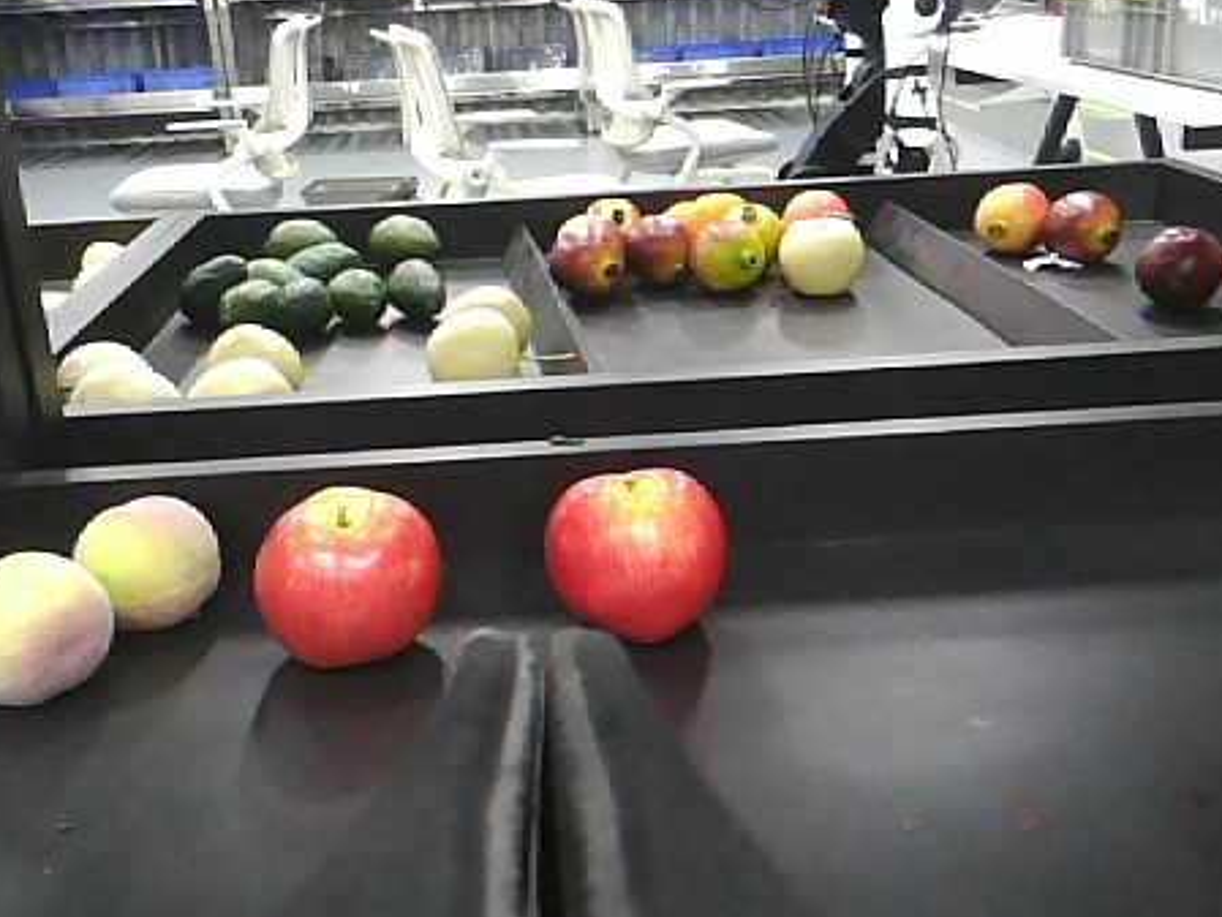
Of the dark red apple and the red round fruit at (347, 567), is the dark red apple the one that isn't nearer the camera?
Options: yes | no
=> yes
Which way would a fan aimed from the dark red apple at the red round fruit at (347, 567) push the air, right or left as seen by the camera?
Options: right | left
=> left
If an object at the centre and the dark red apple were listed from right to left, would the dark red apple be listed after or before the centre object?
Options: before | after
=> before
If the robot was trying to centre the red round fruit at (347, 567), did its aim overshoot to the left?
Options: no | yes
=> no
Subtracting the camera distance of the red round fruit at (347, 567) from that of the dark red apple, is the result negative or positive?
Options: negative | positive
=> positive
